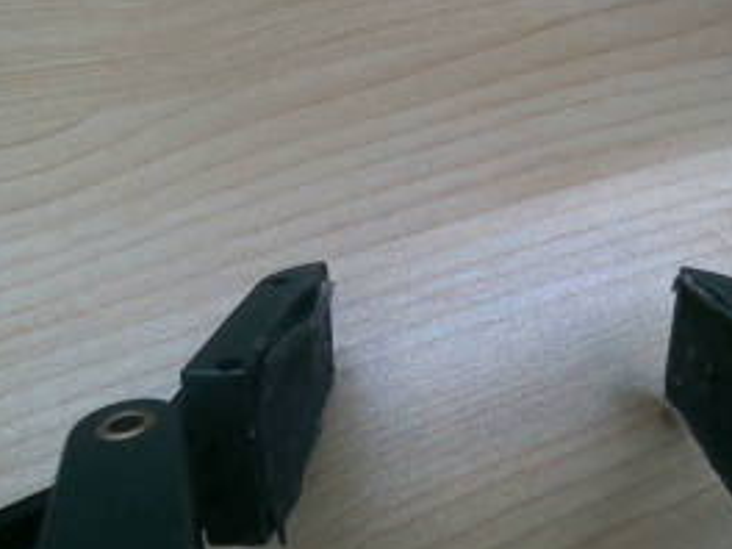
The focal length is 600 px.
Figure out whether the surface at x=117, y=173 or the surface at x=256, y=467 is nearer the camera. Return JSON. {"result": "surface at x=256, y=467"}
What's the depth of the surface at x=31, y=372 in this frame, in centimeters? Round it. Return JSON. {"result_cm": 11}
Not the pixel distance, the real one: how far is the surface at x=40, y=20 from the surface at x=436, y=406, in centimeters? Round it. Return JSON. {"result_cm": 14}
